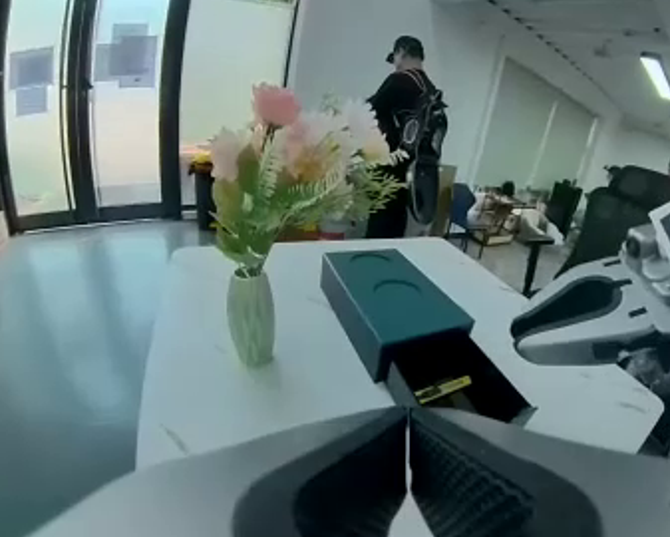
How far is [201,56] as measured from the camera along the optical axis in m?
2.242

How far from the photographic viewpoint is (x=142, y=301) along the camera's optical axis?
1.740 m

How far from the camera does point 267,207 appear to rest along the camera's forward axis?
264 mm

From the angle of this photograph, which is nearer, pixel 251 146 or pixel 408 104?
pixel 251 146

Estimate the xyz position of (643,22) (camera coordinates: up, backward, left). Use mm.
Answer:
(2260, -1284, -2581)

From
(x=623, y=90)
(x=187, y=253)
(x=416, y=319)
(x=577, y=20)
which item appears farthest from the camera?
(x=623, y=90)

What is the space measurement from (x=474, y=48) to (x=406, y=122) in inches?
82.96

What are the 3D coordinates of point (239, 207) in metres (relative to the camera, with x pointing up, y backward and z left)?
(0.056, -0.281, 0.090)

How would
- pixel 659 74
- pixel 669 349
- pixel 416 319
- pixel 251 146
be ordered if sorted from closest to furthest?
pixel 669 349, pixel 251 146, pixel 416 319, pixel 659 74

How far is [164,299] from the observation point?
0.491 metres

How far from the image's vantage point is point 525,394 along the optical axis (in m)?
0.348

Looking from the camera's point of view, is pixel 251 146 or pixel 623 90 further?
pixel 623 90

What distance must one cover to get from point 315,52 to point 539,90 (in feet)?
10.783

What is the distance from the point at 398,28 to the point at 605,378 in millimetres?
3178

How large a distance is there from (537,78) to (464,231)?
8.267 feet

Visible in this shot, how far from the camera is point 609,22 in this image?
160.2 centimetres

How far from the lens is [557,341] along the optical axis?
6.85 inches

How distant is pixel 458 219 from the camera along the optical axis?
3581mm

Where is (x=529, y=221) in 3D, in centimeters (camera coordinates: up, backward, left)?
(71.3, -385.7, -289.8)

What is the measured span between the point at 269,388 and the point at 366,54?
2.958 meters

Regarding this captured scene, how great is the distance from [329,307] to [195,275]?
0.855 ft

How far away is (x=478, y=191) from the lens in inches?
148.23

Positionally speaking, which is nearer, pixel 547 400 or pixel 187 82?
pixel 547 400
